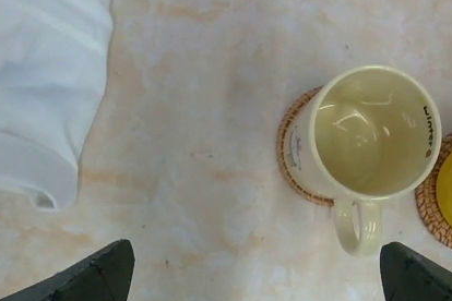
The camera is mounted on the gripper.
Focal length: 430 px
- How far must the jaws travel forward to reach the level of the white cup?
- 7.0 inches
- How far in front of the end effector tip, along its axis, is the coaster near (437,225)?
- 5.2 inches
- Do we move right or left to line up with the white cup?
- right
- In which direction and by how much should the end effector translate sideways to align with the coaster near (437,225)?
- 5.9 inches to the right
